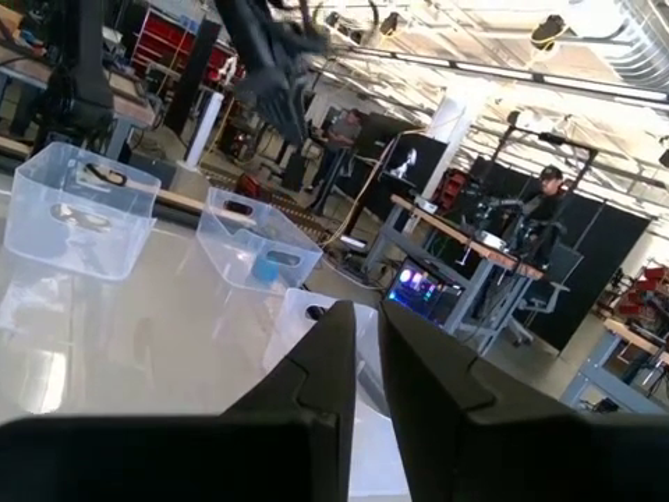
depth from camera for pixel (496, 293)
(in m) Tell me briefly. About 3.64 m from the camera.
What distance is pixel (344, 103) from the camera at? (in m) Tell me briefly. About 4.83 m from the camera.
Okay, pixel (222, 133) versus pixel (470, 274): which one's closer to the camera? Tell me briefly. Pixel (470, 274) is nearer the lens.
Tell me how much more distant pixel (613, 264) is than pixel (39, 215). (in m) Tell me briefly. by 4.18 m
Checking: how far is pixel (222, 133) from pixel (470, 274)? (in m) Tell me briefly. That's roughly 2.87 m.
